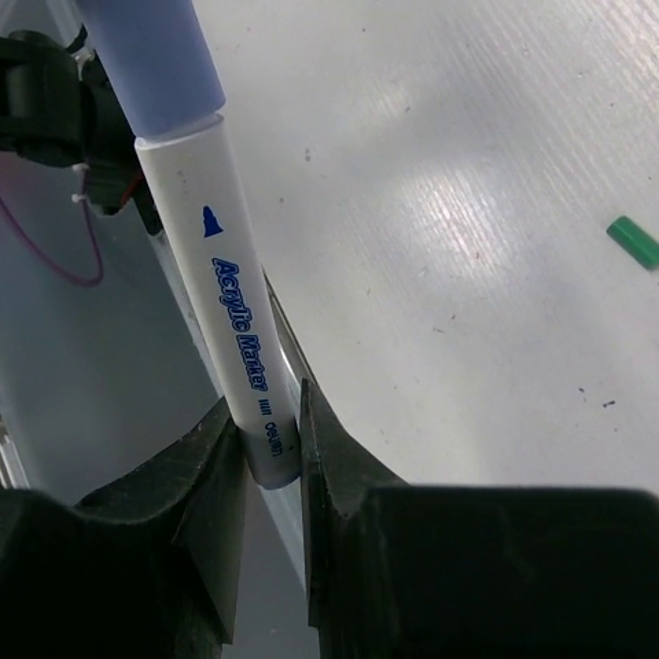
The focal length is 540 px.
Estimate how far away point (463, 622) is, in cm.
3.0
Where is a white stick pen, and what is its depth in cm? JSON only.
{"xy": [190, 168], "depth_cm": 8.2}
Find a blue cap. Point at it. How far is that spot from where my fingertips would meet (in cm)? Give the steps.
Where the fingertips would meet: pixel (273, 393), depth ~ 14.9 cm
Blue cap: pixel (150, 44), depth ~ 7.2 cm
Forward = object depth - fingertip depth = 7.2 - 14.9 = -7.7 cm
Right of the fingertips ~ -1.4 cm
Down from the fingertips ~ -5.6 cm
Straight-line distance = sqrt(forward**2 + right**2 + down**2) = sqrt((-7.7)**2 + (-1.4)**2 + (-5.6)**2) = 9.6 cm
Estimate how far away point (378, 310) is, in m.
0.389
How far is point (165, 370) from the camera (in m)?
0.534
